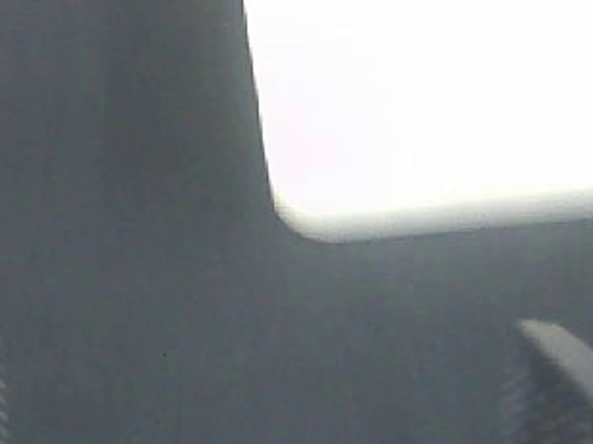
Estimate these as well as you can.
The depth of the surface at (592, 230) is 49 cm.
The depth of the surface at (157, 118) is 54 cm.
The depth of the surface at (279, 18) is 38 cm.
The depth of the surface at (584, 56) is 40 cm.
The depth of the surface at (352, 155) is 44 cm.
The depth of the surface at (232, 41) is 58 cm.
